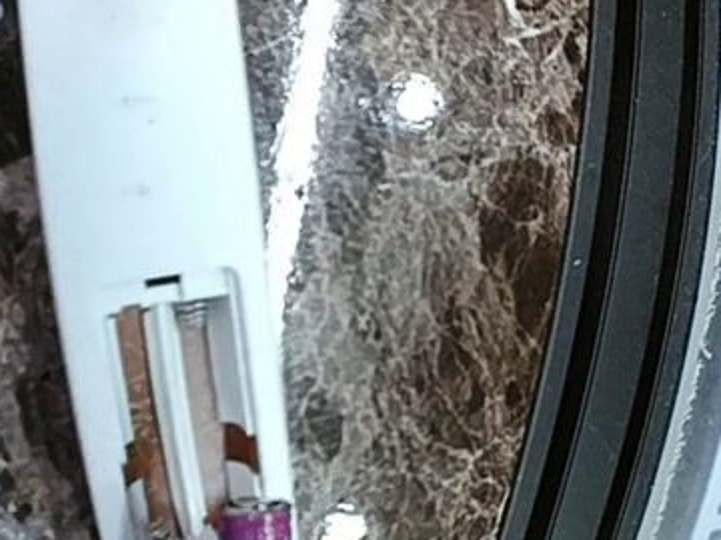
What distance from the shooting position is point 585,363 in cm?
17.5

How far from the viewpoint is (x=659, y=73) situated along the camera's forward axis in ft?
0.587

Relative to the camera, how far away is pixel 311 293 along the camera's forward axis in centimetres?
13.8

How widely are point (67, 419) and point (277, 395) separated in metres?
0.041

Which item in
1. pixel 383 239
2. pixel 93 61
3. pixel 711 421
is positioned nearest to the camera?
pixel 93 61

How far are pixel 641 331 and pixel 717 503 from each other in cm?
8.1

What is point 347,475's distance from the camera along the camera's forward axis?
146mm

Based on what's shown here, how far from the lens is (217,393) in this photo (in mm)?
112

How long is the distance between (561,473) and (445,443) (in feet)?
0.139

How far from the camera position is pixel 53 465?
118 millimetres

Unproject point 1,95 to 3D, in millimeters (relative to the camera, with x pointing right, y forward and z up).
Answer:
(-63, 109, 33)

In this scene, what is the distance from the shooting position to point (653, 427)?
19.1 centimetres

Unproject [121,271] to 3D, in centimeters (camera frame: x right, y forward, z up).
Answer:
(-3.7, 10.1, 0.0)

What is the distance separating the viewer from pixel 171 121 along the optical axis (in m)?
0.102

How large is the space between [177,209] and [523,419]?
0.105 meters

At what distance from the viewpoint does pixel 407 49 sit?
143 millimetres

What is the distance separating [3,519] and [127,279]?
5.9 centimetres

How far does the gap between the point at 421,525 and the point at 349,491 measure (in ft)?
0.077

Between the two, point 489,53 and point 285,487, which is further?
point 489,53

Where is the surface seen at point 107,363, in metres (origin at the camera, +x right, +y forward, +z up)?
(-0.040, 0.102, -0.015)

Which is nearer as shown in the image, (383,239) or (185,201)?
(185,201)

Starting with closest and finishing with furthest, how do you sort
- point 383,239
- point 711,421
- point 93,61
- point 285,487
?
point 93,61
point 285,487
point 383,239
point 711,421

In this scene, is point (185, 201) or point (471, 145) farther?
point (471, 145)
